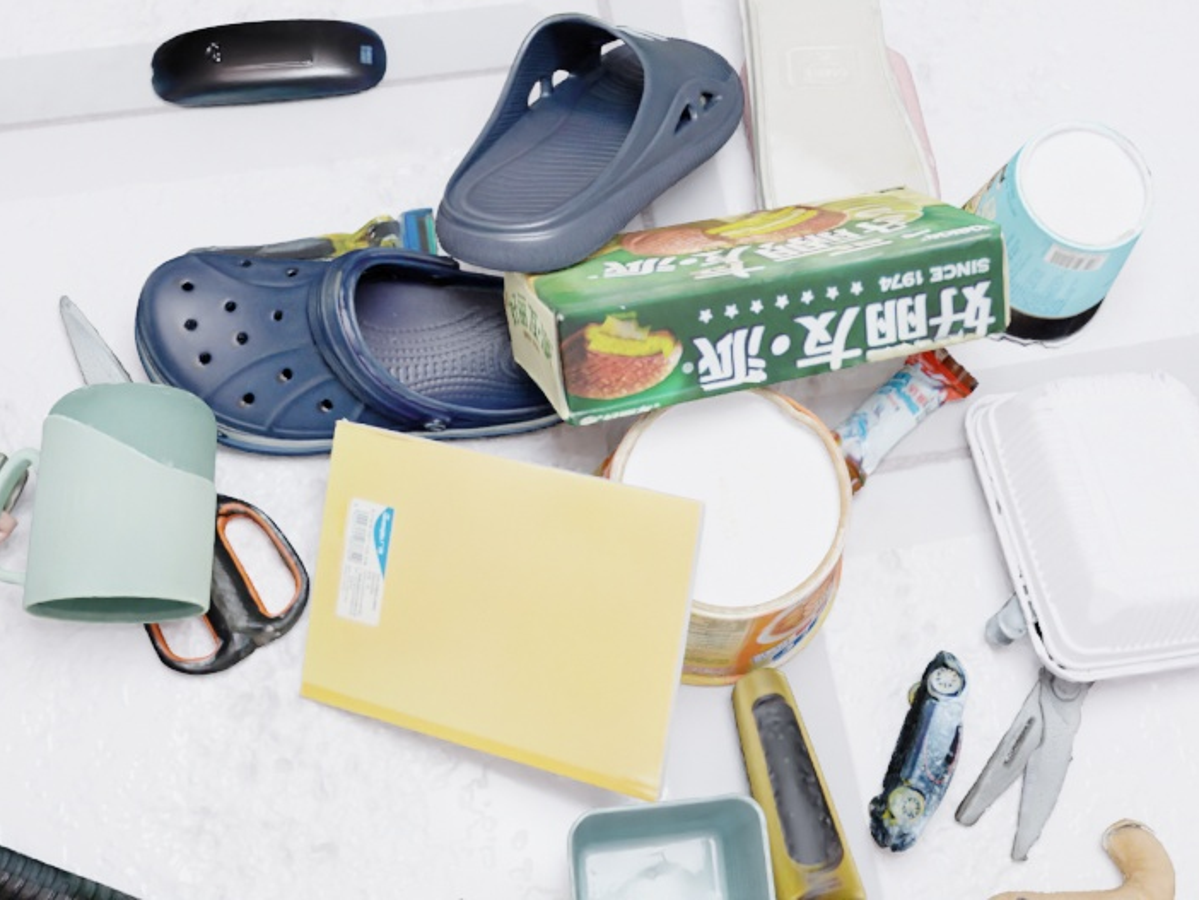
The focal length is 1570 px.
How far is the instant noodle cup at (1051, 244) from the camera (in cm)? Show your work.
Opposite edges: (1057, 130), (1057, 342)
Real span across the view ≈ 12.1 cm
Apparent span = 342 − 130 = 212 px
Depth = focal length × real span / apparent span = 1570 × 12.1 / 212 = 89.6 cm
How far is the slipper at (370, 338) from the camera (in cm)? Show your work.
Opposite edges: (138, 354), (512, 348)
Real span across the view ≈ 19.9 cm
Apparent span = √((512 − 138)² + (354 − 348)²) = 374 px
Depth = focal length × real span / apparent span = 1570 × 19.9 / 374 = 83.5 cm
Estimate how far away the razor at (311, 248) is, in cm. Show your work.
Opposite edges: (198, 249), (438, 238)
Real span across the view ≈ 13.6 cm
Apparent span = √((438 − 198)² + (249 − 238)²) = 240 px
Depth = focal length × real span / apparent span = 1570 × 13.6 / 240 = 89.0 cm
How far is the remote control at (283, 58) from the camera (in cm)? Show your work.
Opposite edges: (151, 72), (385, 52)
Real span across the view ≈ 13.9 cm
Apparent span = √((385 − 151)² + (72 − 52)²) = 235 px
Depth = focal length × real span / apparent span = 1570 × 13.9 / 235 = 92.9 cm
